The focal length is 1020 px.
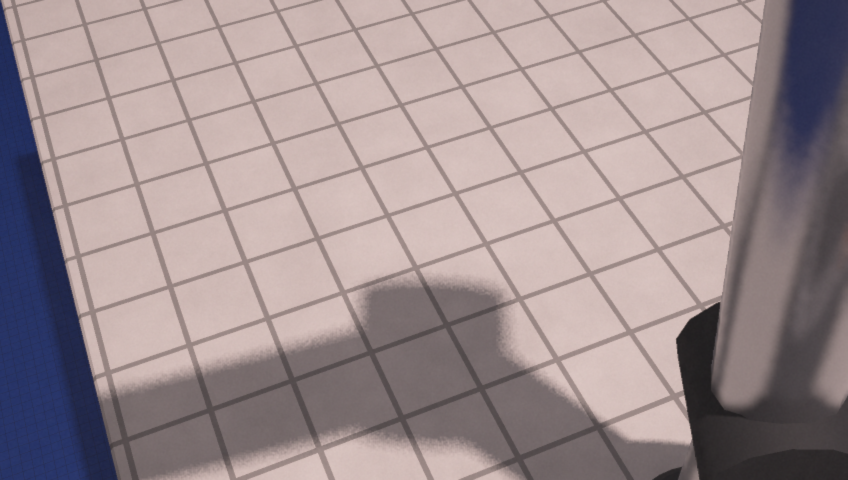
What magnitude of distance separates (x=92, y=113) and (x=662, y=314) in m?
0.46

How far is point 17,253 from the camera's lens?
1.83 metres

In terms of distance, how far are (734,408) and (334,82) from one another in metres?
0.49

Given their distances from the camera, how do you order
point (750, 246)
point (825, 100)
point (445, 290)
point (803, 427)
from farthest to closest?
point (445, 290) → point (803, 427) → point (750, 246) → point (825, 100)

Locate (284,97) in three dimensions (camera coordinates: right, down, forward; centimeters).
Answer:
(-10.9, -11.1, 79.6)

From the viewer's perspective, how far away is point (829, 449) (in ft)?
1.22

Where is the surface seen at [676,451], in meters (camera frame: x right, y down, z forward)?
(0.145, 0.121, 0.585)

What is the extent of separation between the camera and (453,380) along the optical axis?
2.037 feet

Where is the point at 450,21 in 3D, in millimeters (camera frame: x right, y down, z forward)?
(22, -183, 854)

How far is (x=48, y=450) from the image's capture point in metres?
1.57

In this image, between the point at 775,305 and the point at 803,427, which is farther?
the point at 803,427

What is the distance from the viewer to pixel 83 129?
77.8cm

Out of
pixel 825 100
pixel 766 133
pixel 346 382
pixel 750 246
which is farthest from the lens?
pixel 346 382

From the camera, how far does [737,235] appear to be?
33.4cm

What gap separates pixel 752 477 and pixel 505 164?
0.39 m

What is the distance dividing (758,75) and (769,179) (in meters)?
0.03

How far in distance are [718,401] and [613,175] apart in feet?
1.14

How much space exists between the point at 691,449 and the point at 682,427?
0.475ft

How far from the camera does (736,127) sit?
760 millimetres

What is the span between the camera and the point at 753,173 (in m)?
0.31

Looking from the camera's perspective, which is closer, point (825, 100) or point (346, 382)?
point (825, 100)

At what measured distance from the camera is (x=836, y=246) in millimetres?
303

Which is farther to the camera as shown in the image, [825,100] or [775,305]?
[775,305]
